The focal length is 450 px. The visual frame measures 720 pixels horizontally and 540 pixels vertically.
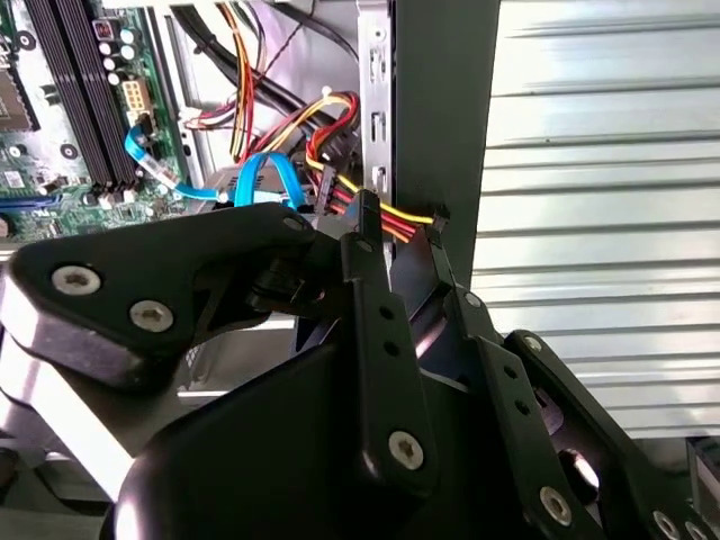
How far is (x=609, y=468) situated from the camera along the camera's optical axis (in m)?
0.09

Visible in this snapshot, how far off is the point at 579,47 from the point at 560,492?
1.092 ft

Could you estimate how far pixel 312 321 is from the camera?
11.5 centimetres

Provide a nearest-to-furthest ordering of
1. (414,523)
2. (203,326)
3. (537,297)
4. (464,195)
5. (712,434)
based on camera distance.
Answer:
(414,523) < (203,326) < (464,195) < (537,297) < (712,434)

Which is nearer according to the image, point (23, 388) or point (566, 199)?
point (23, 388)

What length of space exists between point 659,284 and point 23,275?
49.4 centimetres

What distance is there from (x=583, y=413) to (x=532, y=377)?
15 millimetres

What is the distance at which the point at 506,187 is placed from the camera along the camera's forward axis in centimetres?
37.1

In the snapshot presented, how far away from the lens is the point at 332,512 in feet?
0.20

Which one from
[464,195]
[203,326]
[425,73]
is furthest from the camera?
[464,195]

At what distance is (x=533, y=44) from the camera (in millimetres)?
312

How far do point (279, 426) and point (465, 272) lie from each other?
0.15 m

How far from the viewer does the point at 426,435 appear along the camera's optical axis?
0.07m

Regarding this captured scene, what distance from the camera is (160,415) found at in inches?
2.69

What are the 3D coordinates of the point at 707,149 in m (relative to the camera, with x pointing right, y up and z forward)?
(0.280, 0.095, 0.353)

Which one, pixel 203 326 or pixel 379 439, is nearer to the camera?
pixel 379 439

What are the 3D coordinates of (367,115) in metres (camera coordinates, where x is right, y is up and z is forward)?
(0.003, 0.059, 0.173)

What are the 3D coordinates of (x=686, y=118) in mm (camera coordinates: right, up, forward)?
(254, 115, 340)

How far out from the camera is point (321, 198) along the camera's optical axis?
7.28 inches

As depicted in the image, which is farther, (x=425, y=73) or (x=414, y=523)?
(x=425, y=73)

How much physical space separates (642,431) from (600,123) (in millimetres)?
402

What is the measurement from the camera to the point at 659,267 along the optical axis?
414 mm

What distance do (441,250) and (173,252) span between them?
0.294 ft
